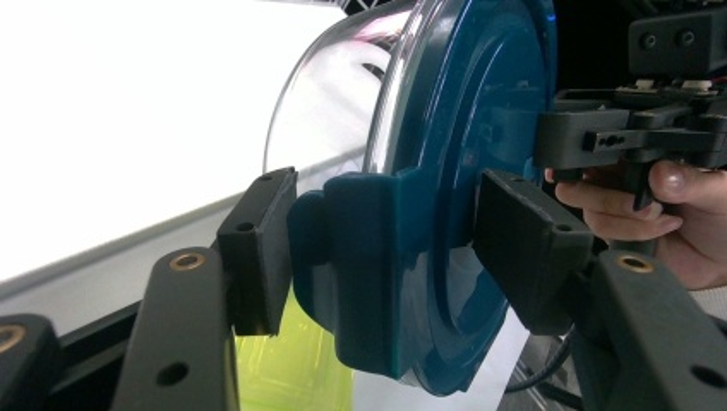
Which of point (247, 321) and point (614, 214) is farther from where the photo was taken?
point (614, 214)

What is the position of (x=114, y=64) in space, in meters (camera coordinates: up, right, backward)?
(0.157, -0.276, -0.408)

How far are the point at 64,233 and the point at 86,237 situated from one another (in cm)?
1.5

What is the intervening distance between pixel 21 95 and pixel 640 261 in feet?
1.531

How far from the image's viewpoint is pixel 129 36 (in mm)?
441

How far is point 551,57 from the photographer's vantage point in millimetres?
164

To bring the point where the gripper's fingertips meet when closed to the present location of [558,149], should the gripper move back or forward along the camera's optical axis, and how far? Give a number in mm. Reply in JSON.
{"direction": "forward", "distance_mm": 47}

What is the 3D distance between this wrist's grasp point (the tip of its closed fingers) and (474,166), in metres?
0.030

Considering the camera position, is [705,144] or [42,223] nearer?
[705,144]

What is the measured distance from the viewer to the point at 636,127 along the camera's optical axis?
0.523ft

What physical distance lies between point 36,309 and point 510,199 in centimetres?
32.9

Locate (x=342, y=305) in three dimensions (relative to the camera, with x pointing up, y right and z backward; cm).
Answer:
(-2.6, -0.6, -9.5)

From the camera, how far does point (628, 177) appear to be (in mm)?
195

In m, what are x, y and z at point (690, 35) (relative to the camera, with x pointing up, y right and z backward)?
(0.089, 0.169, -0.192)

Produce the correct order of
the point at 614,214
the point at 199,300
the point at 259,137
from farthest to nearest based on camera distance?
the point at 259,137 → the point at 614,214 → the point at 199,300

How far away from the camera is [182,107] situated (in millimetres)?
431

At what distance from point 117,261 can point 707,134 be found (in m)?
0.387

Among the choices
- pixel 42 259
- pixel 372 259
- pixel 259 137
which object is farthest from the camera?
pixel 259 137

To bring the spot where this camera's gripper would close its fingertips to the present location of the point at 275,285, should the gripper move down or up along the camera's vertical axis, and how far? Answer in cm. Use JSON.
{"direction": "down", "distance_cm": 2.3}

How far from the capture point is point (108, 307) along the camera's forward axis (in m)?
0.288

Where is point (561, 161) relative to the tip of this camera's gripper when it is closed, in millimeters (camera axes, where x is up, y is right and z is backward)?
(14, 78, -48)

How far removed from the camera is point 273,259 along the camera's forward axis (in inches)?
3.34

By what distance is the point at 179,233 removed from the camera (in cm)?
35.0

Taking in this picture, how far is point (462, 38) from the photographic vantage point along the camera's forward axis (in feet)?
0.308

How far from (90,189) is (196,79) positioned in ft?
0.668

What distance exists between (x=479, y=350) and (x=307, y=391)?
19.8 centimetres

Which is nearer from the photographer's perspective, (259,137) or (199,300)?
(199,300)
